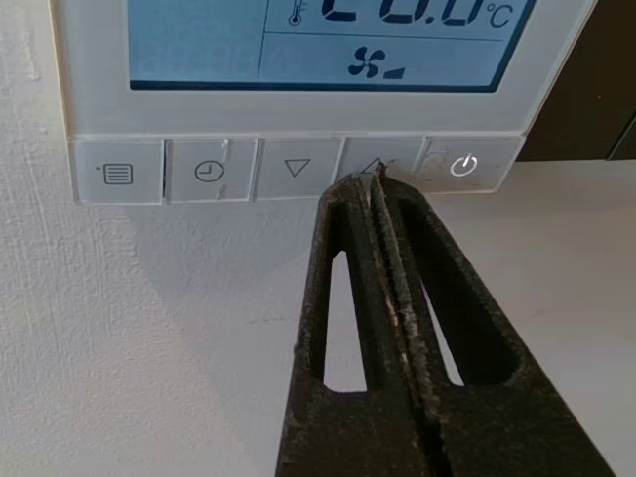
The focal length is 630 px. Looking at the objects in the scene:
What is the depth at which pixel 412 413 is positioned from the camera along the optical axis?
83mm

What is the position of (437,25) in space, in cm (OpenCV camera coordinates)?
(1.9, -3.4, 10.2)

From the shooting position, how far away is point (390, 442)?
0.08m

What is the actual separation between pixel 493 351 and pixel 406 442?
2.4cm

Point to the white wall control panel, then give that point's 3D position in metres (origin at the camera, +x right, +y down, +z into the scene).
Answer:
(90, 19), at (-0.033, -0.031, 0.087)

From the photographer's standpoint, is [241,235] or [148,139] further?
[241,235]

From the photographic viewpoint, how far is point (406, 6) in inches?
3.87

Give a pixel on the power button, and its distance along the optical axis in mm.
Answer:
[464, 166], 121 mm

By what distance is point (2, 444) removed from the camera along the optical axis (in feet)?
0.60

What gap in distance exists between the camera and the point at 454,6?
3.94 inches

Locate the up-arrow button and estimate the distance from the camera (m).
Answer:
(372,161), 0.116 m

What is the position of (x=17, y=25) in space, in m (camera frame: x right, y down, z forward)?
(-0.050, -0.035, 0.101)

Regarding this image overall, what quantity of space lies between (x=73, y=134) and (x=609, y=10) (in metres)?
0.10

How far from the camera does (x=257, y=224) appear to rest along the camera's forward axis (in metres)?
0.15

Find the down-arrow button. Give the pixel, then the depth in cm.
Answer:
(297,168), 11.3 cm

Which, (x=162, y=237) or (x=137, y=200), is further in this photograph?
(x=162, y=237)

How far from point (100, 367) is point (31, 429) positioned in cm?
3.5

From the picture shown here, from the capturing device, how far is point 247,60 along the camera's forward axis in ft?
0.32

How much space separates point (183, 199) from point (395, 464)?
61 mm

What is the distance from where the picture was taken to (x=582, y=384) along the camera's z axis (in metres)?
0.25

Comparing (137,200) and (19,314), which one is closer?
(137,200)
